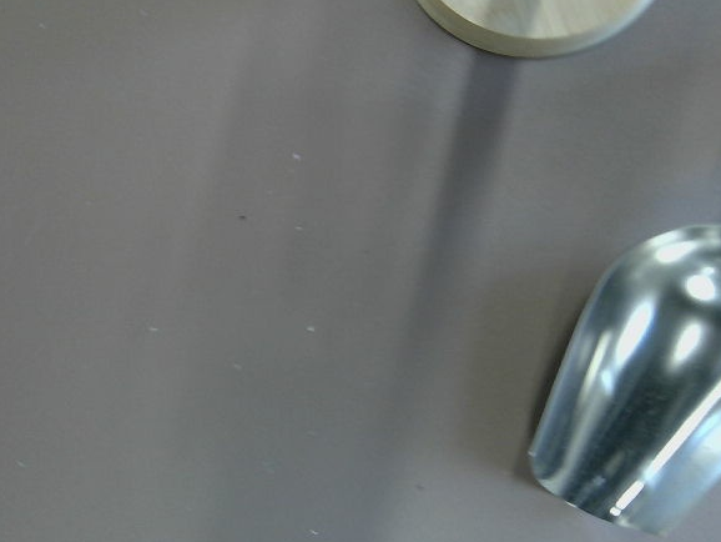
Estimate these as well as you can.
Along the viewing direction, how far away is pixel (222, 126)? Don't use digits.
Answer: Thirty-one centimetres
Pixel (691, 422) — depth? Don't use digits.
Answer: Twenty-six centimetres
Estimate the distance that separates pixel (115, 65) and pixel (691, 422). Don't use digits.
Answer: Thirty-five centimetres
What is the distance between the camera and pixel (293, 359)? Don't use digits.
Answer: Thirty centimetres
So how far away from us is pixel (115, 65) in this picture? Don't use digits.
Answer: Thirty-two centimetres
Pixel (493, 271) — depth? Don't use digits.
Answer: Thirty centimetres
what is distance of pixel (641, 537) to the camera
Don't use digits.
Answer: Twenty-eight centimetres
